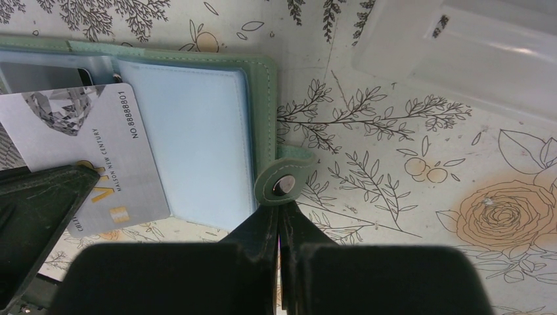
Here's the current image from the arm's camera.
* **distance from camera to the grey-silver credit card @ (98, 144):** 0.139 m
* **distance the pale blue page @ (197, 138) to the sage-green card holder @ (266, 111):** 0.036 m
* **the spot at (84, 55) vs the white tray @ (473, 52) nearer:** the white tray @ (473, 52)
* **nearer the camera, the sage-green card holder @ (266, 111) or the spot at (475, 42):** the spot at (475, 42)
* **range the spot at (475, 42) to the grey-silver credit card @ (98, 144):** 0.154 m
